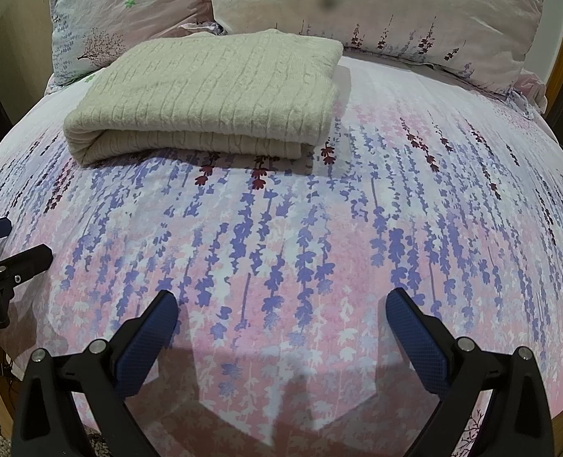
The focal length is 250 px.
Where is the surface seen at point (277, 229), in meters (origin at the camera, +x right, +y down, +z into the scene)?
(-0.002, 0.001, 0.129)

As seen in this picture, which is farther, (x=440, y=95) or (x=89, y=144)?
(x=440, y=95)

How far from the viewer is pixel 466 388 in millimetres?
42

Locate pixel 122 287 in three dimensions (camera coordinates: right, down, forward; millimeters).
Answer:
(-78, 29, 102)

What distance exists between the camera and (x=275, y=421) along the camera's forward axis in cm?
7.8

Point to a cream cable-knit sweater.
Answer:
(211, 97)

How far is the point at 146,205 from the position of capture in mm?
129

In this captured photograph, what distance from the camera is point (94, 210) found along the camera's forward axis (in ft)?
0.416

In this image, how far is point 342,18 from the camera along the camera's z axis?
23.2 centimetres

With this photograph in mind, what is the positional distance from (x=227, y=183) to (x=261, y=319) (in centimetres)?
8.0

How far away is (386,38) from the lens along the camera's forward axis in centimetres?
24.5

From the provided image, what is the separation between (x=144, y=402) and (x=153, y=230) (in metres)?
0.087

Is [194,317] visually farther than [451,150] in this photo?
No

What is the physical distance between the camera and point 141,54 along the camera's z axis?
0.542 ft

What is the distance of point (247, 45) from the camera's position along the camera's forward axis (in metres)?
0.168

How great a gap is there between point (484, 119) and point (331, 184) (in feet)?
0.850

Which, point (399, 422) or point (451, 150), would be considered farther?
point (451, 150)

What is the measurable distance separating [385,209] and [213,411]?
137 mm
